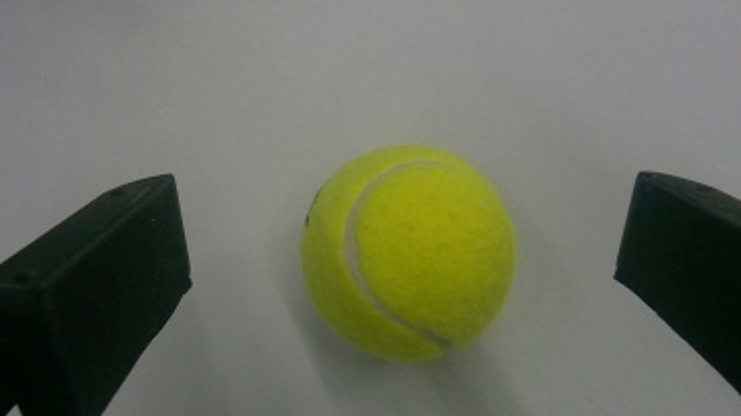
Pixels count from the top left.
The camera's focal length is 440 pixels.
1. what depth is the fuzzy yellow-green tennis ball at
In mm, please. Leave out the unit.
111
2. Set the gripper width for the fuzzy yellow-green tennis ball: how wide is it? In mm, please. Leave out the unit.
60
